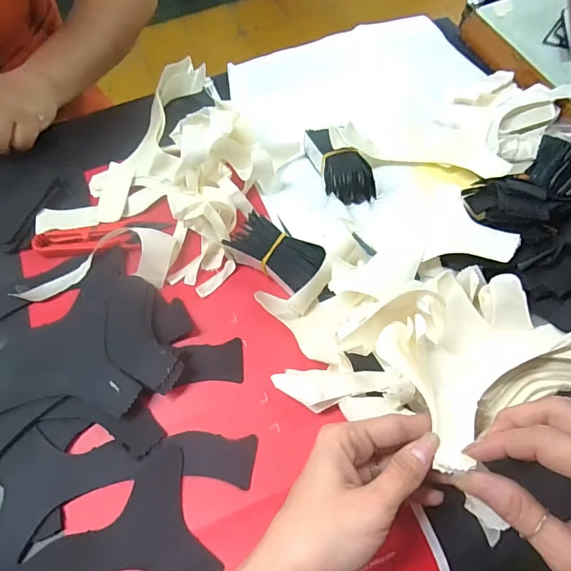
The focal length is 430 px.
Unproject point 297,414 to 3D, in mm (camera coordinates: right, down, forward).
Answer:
(9, 97, 319)

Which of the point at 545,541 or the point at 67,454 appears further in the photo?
the point at 67,454

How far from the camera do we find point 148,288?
361 mm

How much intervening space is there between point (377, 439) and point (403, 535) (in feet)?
0.27

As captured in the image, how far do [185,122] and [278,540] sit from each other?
0.37 m

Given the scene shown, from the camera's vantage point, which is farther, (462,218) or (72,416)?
(462,218)

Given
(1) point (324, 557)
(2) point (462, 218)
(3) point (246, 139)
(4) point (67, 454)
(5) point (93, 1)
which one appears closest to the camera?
(1) point (324, 557)

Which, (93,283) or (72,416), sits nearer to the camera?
(72,416)

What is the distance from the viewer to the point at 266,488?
29.6 centimetres

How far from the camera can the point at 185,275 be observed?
0.37 m

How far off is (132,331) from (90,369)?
4.1cm

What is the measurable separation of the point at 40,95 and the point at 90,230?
158 millimetres

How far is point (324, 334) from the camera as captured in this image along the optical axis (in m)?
0.34

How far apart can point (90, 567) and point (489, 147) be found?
0.46 metres

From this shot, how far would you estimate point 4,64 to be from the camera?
1.530 feet

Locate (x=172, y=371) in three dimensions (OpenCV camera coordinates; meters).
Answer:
(-0.085, 0.065, 0.322)

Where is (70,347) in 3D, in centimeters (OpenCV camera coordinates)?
(-17.0, 4.9, 33.6)

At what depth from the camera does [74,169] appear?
42.0 centimetres

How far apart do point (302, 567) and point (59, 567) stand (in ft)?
0.58

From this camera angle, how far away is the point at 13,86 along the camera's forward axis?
1.326 feet

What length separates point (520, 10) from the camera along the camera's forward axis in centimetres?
48.9

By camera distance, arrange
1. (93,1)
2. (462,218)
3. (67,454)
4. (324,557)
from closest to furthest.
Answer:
1. (324,557)
2. (67,454)
3. (462,218)
4. (93,1)

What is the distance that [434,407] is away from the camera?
26.2 centimetres
